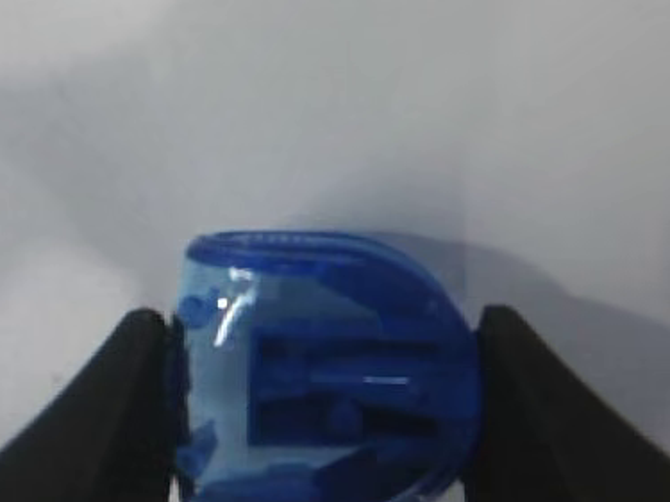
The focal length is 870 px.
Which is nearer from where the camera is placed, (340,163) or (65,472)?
(65,472)

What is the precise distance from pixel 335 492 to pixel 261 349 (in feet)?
0.064

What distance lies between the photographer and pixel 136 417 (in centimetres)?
9.5

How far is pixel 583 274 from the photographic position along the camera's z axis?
13.3 cm

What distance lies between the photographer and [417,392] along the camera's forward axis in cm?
11.4

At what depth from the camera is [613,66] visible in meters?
0.128

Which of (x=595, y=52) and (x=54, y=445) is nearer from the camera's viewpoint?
(x=54, y=445)

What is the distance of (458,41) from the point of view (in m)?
0.127

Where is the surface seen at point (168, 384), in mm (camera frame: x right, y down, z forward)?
(-20, 16, 109)

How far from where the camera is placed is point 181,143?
129 mm

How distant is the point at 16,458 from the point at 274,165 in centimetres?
5.9

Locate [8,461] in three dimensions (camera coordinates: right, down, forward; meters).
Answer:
(-0.030, 0.019, 0.084)

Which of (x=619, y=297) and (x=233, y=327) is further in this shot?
(x=619, y=297)

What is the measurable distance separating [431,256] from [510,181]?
0.016 m

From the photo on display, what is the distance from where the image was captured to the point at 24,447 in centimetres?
8.6

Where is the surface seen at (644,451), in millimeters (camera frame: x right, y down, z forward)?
(29, 18, 86)

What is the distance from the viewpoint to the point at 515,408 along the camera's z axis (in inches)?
3.71

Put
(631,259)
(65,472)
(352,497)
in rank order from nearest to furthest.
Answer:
(65,472) → (352,497) → (631,259)

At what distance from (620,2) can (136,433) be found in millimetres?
90

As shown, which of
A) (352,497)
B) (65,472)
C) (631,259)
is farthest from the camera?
(631,259)

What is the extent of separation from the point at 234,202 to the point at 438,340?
37 millimetres

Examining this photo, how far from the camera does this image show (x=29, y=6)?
12.6 centimetres

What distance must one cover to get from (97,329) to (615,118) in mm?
84
